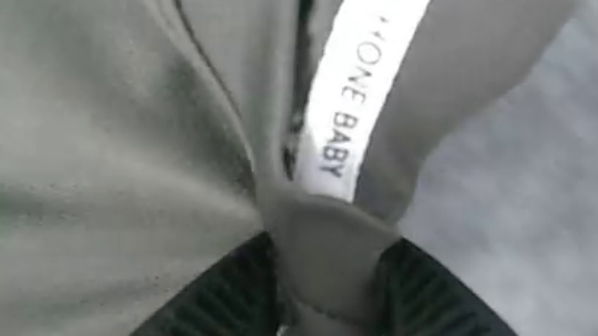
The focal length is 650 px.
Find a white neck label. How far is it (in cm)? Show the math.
Location: (361, 35)
Edges: (333, 23), (405, 53)
Span in the image = sqrt((405 - 333)**2 + (53 - 23)**2) = 78 px
Actual span ~ 1.3 cm
Distance from the camera = focal length * actual span / span in the image = 650 * 1.3 / 78 = 10.8 cm
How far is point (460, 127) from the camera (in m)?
0.117
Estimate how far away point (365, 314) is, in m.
0.121
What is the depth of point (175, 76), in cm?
11.0
